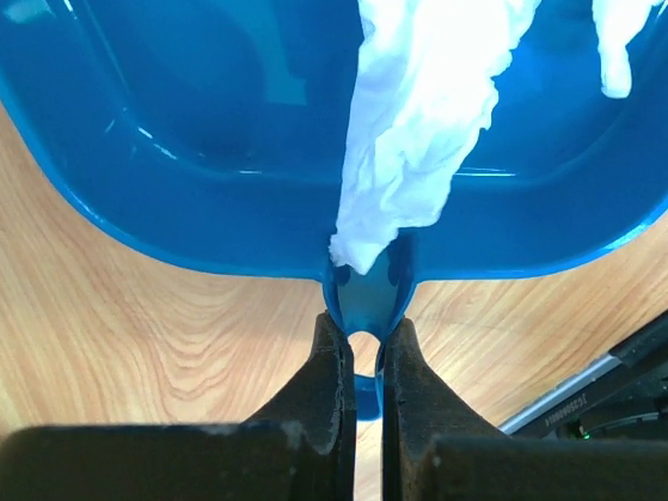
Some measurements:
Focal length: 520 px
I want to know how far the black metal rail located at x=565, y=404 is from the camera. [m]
0.251

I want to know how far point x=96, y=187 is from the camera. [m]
0.099

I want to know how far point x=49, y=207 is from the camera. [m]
0.130

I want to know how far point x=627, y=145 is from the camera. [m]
0.103

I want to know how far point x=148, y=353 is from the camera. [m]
0.190

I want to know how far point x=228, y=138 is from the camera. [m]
0.116

